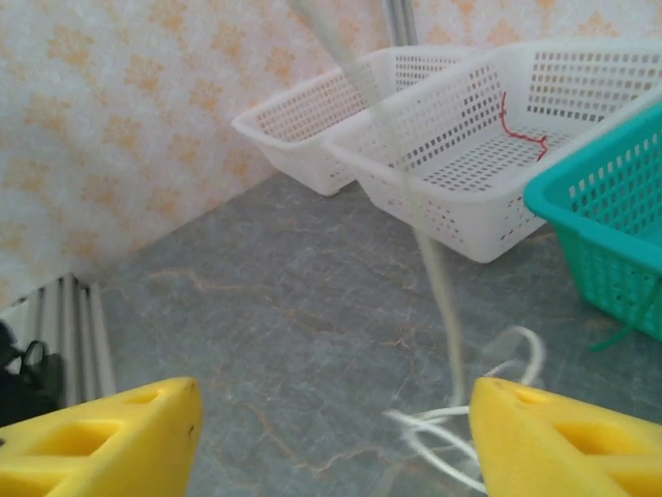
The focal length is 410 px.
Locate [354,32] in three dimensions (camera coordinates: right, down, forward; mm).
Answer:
(35, -395, 748)

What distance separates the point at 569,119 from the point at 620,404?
0.409 meters

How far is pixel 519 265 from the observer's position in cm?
37.8

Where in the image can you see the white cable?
[440,281]

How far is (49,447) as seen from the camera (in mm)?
66

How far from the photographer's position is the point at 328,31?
0.722 meters

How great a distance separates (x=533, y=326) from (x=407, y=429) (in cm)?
13.1

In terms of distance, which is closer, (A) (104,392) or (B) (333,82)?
(A) (104,392)

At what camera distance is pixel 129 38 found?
0.573m

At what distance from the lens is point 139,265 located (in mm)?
594

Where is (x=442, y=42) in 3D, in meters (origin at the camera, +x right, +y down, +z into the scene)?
(0.197, -0.371, 0.739)

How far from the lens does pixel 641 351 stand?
0.281 m

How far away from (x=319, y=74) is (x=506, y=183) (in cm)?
53.8

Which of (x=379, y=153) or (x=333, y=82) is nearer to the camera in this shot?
(x=379, y=153)

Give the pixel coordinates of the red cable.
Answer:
(524, 137)

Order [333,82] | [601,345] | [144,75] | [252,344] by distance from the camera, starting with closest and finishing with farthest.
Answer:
[601,345] < [252,344] < [144,75] < [333,82]

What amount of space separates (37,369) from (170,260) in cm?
20.1

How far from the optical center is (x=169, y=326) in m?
0.460

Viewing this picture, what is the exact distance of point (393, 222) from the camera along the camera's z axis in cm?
49.4
